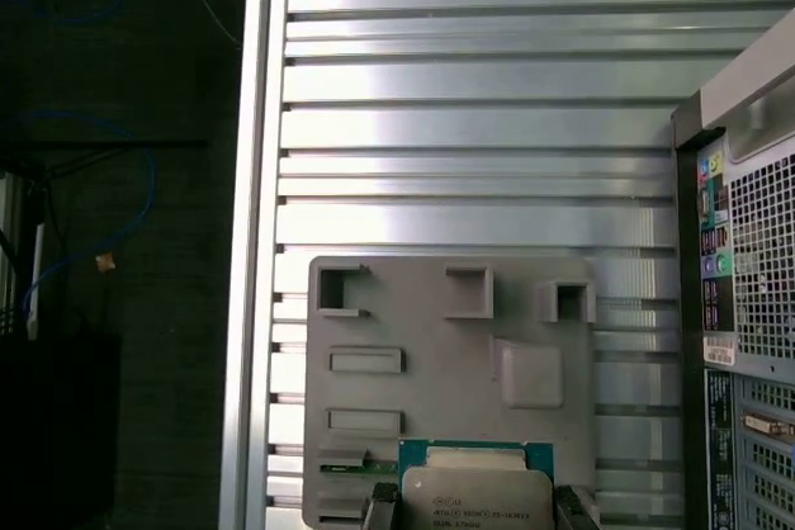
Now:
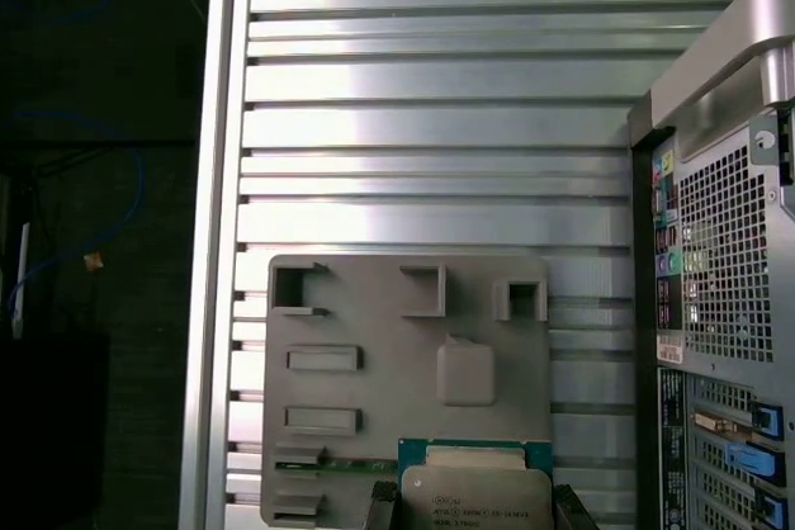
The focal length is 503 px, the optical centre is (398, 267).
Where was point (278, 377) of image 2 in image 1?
[320, 379]
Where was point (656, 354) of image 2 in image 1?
[703, 356]
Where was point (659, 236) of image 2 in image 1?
[706, 237]
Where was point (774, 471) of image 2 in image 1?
out of view
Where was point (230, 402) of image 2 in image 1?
[270, 404]
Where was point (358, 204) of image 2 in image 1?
[396, 205]
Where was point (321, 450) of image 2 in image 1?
[364, 453]
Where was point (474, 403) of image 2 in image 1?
[542, 406]
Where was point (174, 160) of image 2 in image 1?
[186, 161]
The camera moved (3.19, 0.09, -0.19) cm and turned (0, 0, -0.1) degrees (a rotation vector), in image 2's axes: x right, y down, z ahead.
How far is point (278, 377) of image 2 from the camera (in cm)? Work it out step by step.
Same point in image 1: (320, 379)
Lens distortion: small
Corrected for the turn = (320, 379) rotated by (0, 0, 0.1) degrees = (320, 379)
Shift in x = 320 - 278 = 42 px
Pixels from centre = 320 - 398 = -78 px
Depth = (focal length * move right - pixels from centre * move ahead) / shift = (503 * 3.19 - (-78) * (-0.19)) / 42 = (1604.57 - 14.82) / 42 = 1589.75 / 42 = 37.9 cm
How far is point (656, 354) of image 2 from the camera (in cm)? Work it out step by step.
Same point in image 1: (703, 356)
Lens distortion: small
Corrected for the turn = (703, 356) rotated by (0, 0, 0.1) degrees = (703, 357)
Shift in x = 703 - 656 = 47 px
Pixels from centre = 703 - 398 = 305 px
Depth = (focal length * move right - pixels from centre * move ahead) / shift = (503 * 3.19 - 305 * (-0.19)) / 47 = (1604.57 - (-57.95)) / 47 = 1662.52 / 47 = 35.4 cm
